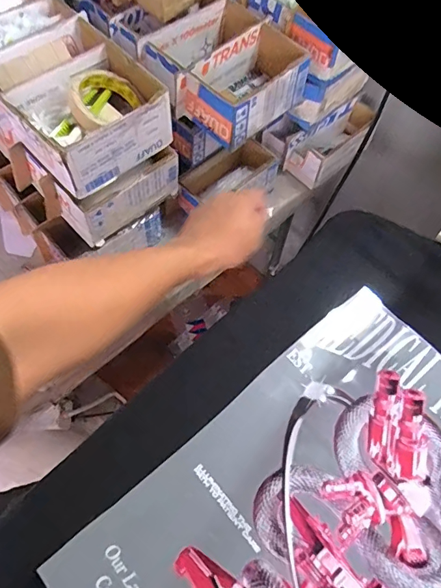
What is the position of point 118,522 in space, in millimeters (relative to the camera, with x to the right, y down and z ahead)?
(-95, 212, 414)

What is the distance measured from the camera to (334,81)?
669mm

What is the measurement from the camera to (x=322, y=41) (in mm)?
614

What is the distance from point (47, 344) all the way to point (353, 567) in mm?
336

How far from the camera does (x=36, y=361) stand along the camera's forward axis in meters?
0.323

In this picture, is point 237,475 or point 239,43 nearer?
point 237,475

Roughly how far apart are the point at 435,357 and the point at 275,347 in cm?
18.0

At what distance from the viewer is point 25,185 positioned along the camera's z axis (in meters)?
0.638

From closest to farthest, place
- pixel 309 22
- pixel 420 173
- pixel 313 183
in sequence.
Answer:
1. pixel 309 22
2. pixel 313 183
3. pixel 420 173

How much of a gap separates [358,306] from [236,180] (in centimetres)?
26.4

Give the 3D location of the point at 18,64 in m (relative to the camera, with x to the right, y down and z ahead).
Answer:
(-0.261, -0.297, 0.578)

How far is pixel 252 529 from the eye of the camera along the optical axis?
0.417 metres

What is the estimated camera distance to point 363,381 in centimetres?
48.7

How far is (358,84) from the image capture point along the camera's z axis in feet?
2.473

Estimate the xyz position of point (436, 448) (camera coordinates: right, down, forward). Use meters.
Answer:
(0.220, 0.157, 0.456)

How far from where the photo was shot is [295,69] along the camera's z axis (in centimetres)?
59.1

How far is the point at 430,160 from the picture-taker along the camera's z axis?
0.828m

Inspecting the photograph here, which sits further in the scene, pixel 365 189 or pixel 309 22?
pixel 365 189

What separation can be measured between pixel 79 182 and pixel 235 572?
0.440 m

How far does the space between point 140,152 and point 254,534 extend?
1.469 feet

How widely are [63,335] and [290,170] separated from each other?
55.6 centimetres

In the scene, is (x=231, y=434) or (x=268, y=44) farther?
(x=268, y=44)

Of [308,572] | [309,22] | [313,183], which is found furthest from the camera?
[313,183]
